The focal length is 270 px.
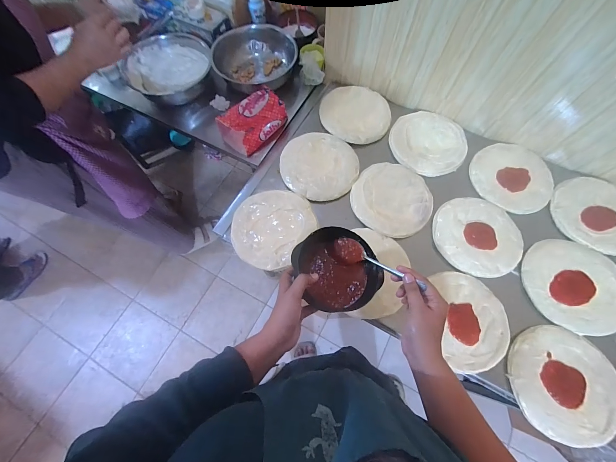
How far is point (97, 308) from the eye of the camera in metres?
1.410

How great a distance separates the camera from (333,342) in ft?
4.249

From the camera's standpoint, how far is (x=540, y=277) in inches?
23.91

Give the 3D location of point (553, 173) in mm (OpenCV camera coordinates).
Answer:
(661, -154, 715)

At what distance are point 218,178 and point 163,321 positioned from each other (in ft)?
2.798

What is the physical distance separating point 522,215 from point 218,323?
1.293 meters

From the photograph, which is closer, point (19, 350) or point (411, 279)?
point (411, 279)

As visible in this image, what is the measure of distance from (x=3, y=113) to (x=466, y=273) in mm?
1038

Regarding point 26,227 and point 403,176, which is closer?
point 403,176

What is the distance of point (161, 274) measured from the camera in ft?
4.706

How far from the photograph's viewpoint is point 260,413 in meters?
0.226

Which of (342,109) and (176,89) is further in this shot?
(176,89)

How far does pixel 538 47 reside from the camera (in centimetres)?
54.4

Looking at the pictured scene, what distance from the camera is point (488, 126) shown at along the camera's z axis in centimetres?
73.4

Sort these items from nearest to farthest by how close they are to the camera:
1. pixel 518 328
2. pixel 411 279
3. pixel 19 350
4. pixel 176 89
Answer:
1. pixel 411 279
2. pixel 518 328
3. pixel 176 89
4. pixel 19 350

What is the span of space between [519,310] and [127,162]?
1.226 meters

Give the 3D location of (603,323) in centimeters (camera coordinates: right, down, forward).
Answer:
(62.5, 19.5, 56.4)

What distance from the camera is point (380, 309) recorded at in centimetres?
58.0

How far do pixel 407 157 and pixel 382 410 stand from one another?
615 millimetres

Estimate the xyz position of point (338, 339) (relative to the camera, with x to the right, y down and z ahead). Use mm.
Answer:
(147, 521, 1295)

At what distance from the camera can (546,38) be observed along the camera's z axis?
1.733 ft

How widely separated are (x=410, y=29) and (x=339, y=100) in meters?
0.232

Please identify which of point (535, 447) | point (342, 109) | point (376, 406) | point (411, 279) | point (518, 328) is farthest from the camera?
point (535, 447)
